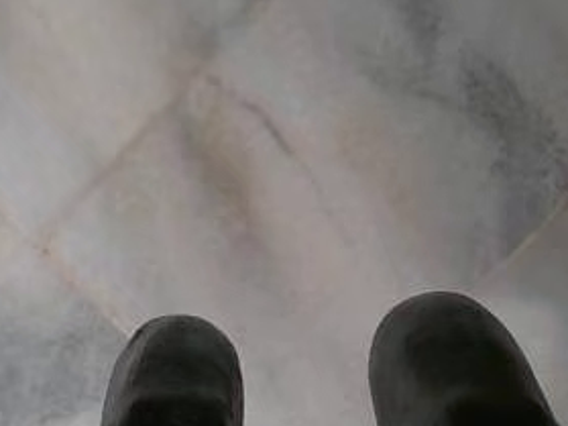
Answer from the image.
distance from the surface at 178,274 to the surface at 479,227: 9 inches
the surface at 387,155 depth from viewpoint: 26 inches
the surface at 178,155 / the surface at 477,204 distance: 9 inches
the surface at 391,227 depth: 26 inches
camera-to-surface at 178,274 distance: 26 inches
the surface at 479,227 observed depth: 26 inches
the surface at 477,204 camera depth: 26 inches
